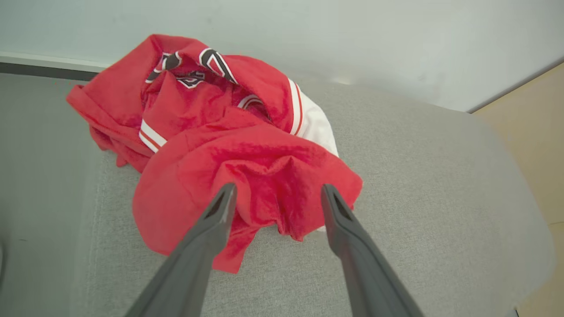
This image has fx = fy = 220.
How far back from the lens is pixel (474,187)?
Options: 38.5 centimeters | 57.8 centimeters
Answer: 38.5 centimeters
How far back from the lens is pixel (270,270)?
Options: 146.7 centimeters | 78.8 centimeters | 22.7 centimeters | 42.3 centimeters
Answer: 22.7 centimeters
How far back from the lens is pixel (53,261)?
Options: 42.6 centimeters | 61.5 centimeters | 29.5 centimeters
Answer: 42.6 centimeters
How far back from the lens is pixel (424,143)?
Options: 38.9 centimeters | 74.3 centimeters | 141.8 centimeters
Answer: 38.9 centimeters
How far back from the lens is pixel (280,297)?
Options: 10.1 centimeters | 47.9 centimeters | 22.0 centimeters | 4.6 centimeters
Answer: 22.0 centimeters
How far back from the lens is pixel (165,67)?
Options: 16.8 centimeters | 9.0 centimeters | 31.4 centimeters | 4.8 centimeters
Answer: 16.8 centimeters
